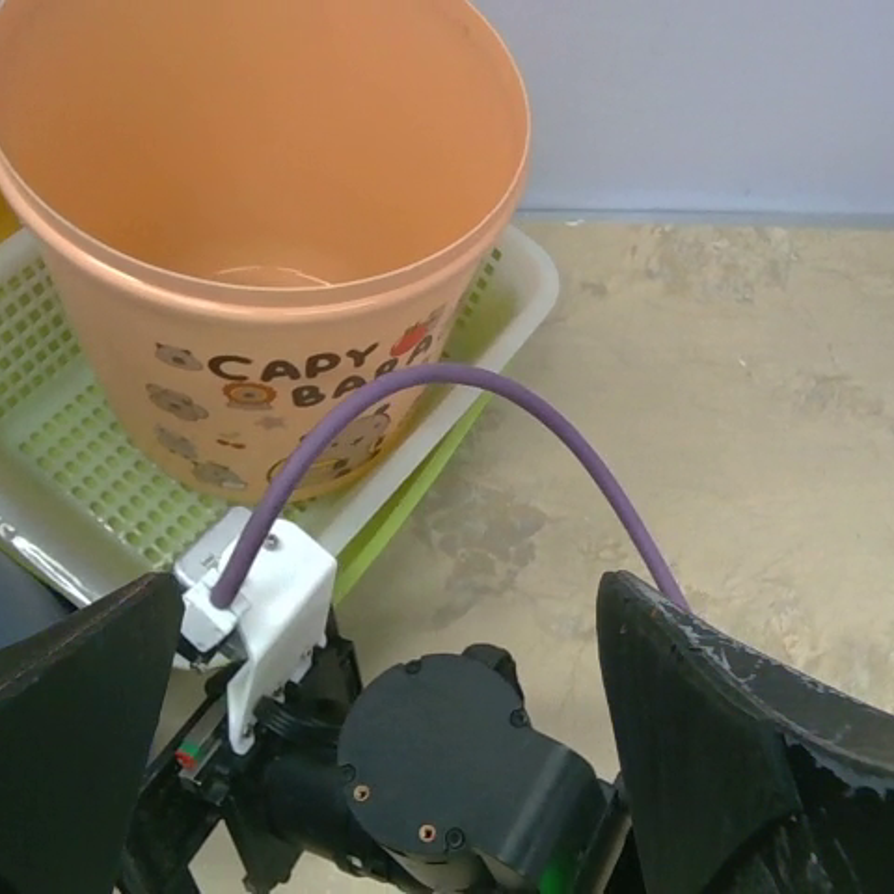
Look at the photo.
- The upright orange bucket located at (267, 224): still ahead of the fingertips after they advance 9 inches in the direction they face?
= yes
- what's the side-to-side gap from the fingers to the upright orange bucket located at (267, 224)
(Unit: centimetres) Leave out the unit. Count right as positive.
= -9.9
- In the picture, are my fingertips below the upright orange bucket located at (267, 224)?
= yes
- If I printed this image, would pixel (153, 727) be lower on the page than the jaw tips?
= yes
